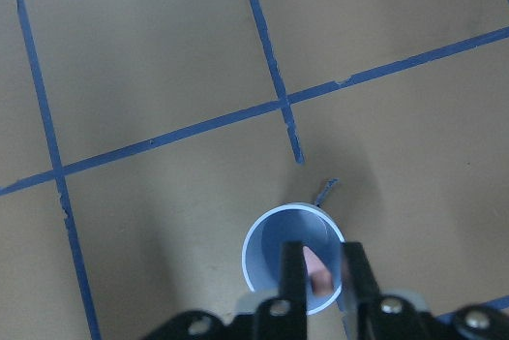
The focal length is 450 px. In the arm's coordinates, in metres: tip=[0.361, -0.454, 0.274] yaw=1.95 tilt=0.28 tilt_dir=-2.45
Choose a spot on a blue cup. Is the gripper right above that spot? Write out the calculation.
Blue cup: pixel (303, 223)
Going straight down, the gripper lands at: (326, 225)
Gap right in the image ≈ -0.022 m
Gap up in the image ≈ -0.004 m
Image right, in the arm's axes = (cos(yaw), sin(yaw)) = (cos(1.95), sin(1.95)) = (-0.370, 0.929)
Image up, in the arm's axes = (-sin(yaw), cos(yaw)) = (-0.929, -0.370)
Move = gap right × image right + gap up × image up = -0.022 × (-0.370, 0.929) + (-0.004) × (-0.929, -0.370) = (0.012, -0.019) m
New position = tip + move = (0.361, -0.454) + (0.012, -0.019) = (0.373, -0.473) m
Distance to move = √(0.012² + (-0.019)²) = 0.022 m
Lined up (within 0.02 m)? 0.022 ≥ 0.02, so no
